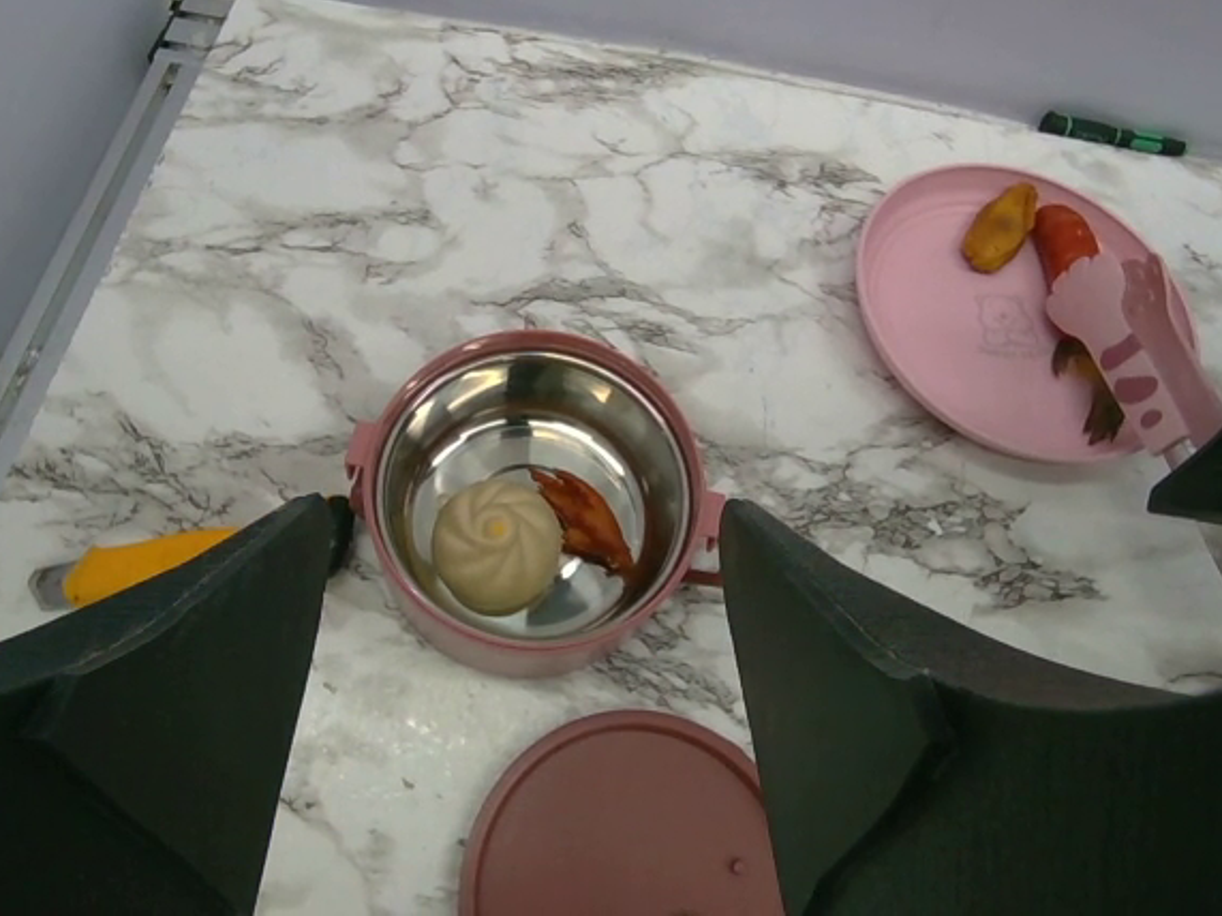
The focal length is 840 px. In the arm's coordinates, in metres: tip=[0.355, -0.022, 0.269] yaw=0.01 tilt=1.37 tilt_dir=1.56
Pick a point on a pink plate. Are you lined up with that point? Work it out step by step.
Pink plate: pixel (966, 337)
Where the gripper would land, going straight down: (489, 726)
Offset right in the image ≈ 0.267 m
Offset up in the image ≈ 0.214 m
Image right, in the arm's axes = (cos(yaw), sin(yaw)) = (cos(0.01), sin(0.01)) = (1.000, 0.010)
Image up, in the arm's axes = (-sin(yaw), cos(yaw)) = (-0.010, 1.000)
Move = offset right × image right + offset up × image up = 0.267 × (1.000, 0.010) + 0.214 × (-0.010, 1.000) = (0.265, 0.217) m
Goal = tip + move = (0.355, -0.022) + (0.265, 0.217) = (0.620, 0.195) m
Length of the move = √(0.265² + 0.217²) = 0.343 m
Lined up (within 0.02 m)? 0.343 ≥ 0.02, so no
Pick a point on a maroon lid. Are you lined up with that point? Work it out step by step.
Maroon lid: pixel (623, 814)
Where the gripper would land, going straight down: (489, 726)
Offset right in the image ≈ 0.059 m
Offset up in the image ≈ -0.036 m
Image right, in the arm's axes = (cos(yaw), sin(yaw)) = (cos(0.01), sin(0.01)) = (1.000, 0.010)
Image up, in the arm's axes = (-sin(yaw), cos(yaw)) = (-0.010, 1.000)
Move = offset right × image right + offset up × image up = 0.059 × (1.000, 0.010) + (-0.036) × (-0.010, 1.000) = (0.059, -0.035) m
Goal = tip + move = (0.355, -0.022) + (0.059, -0.035) = (0.414, -0.057) m
Length of the move = √(0.059² + (-0.035)²) = 0.069 m
Lined up (within 0.02 m)? 0.069 ≥ 0.02, so no
